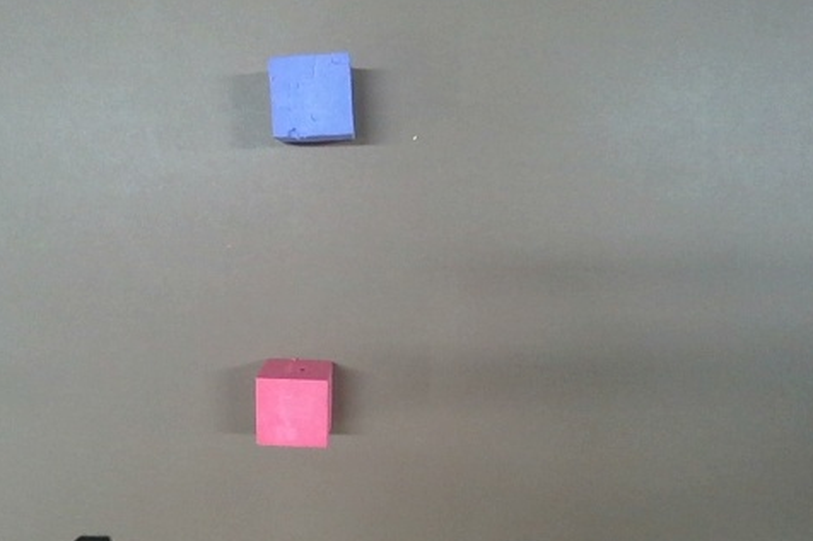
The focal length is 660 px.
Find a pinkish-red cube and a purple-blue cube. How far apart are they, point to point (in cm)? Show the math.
Pinkish-red cube: at (294, 401), depth ≈ 54.8 cm
Purple-blue cube: at (311, 94), depth ≈ 49.5 cm
Offset across the image ≈ 23.7 cm
Depth offset = 54.8 − 49.5 = 5.3 cm
Distance = √(offset across the image² + depth offset²) = √(23.7² + 5.3²) = 24.3 cm
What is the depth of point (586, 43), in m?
0.538
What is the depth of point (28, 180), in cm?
57.3
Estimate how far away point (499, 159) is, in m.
0.559
